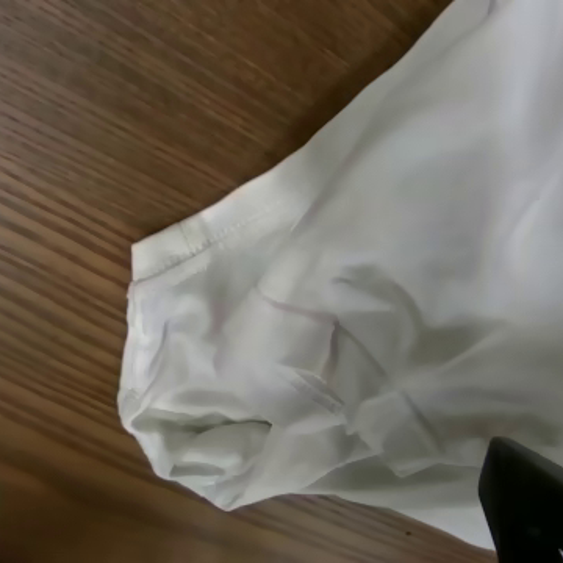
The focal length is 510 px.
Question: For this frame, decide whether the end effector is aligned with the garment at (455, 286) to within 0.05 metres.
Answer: No

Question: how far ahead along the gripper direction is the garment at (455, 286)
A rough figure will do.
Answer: 10 centimetres ahead.

